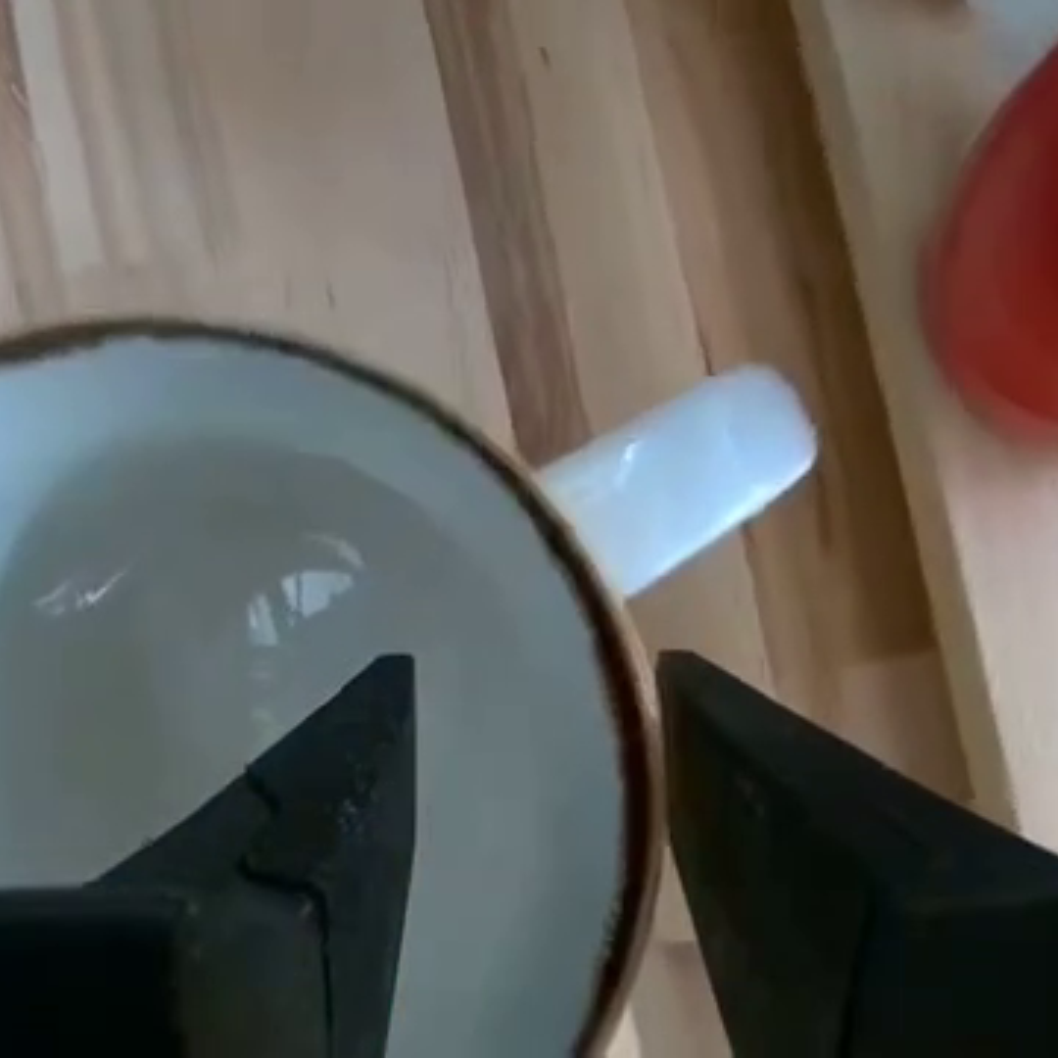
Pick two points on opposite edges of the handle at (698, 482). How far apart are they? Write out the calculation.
Actual span ~ 1.6 cm
Endpoints: (649, 410), (732, 531)
Apparent span = sqrt((732 - 649)**2 + (531 - 410)**2) = 147 px
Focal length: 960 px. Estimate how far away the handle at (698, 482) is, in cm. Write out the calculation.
Distance = focal length * actual span / apparent span = 960 * 1.6 / 147 = 10.4 cm
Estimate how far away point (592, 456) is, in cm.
10.2
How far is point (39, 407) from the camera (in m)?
0.090
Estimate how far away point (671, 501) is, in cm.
10.1
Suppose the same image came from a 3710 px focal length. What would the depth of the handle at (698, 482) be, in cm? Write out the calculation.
Distance = focal length * actual span / apparent span = 3710 * 1.6 / 147 = 40.4 cm
